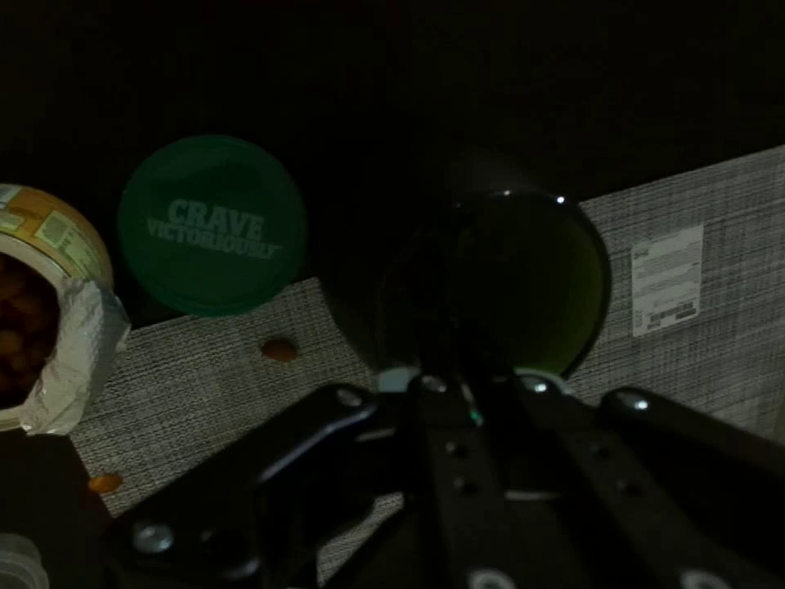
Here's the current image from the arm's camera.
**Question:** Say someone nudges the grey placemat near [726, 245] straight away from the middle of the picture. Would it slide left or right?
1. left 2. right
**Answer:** 2

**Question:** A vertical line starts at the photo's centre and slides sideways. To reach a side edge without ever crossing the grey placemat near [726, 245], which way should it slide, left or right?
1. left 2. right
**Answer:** 1

